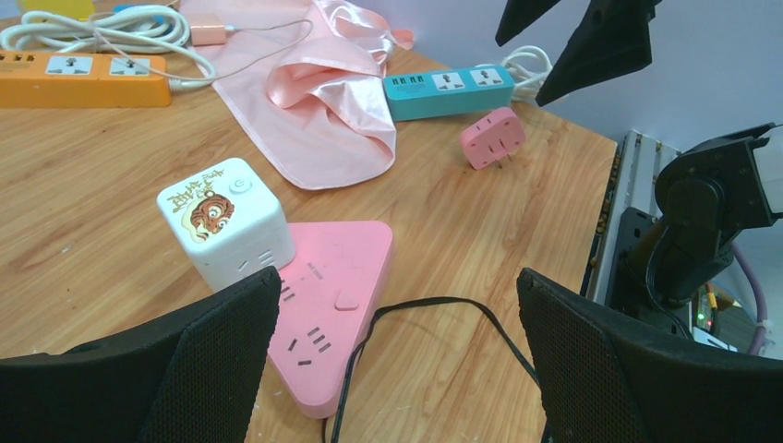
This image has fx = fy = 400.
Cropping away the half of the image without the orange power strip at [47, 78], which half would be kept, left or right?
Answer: left
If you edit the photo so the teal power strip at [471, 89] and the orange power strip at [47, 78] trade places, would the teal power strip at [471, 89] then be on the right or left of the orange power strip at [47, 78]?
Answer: left
